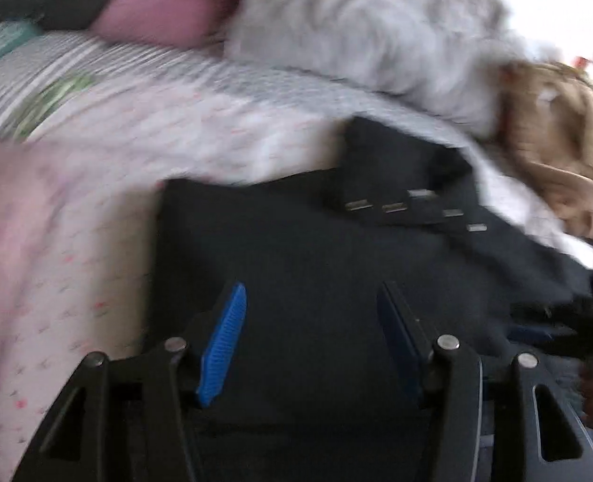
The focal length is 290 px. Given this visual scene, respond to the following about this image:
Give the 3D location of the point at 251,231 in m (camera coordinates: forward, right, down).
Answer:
(0.234, -0.037, -0.008)

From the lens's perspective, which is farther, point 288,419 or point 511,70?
point 511,70

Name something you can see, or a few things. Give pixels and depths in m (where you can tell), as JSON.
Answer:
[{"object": "grey blanket", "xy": [360, 17], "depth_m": 0.467}, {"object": "flowered bedspread", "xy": [53, 211]}, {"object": "tan furry throw", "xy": [571, 135]}, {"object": "dark coat", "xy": [321, 258], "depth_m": 0.242}]

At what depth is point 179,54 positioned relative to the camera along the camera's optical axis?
1.625 ft

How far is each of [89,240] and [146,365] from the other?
0.224 metres

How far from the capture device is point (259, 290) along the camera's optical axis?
0.696 feet

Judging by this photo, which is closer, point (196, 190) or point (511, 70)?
point (196, 190)

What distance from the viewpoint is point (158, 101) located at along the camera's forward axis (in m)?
0.326

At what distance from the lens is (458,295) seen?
0.274 m

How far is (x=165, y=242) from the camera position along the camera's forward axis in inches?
8.29

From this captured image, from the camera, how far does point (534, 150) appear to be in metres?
0.562

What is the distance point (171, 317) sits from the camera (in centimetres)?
18.2

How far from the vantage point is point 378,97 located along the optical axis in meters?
0.587

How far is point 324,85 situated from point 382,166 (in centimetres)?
29.4

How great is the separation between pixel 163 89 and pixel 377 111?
40.8cm

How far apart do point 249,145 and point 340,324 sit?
0.243 meters

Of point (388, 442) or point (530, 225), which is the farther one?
point (530, 225)

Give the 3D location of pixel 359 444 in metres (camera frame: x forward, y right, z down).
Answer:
(0.168, 0.042, 0.148)
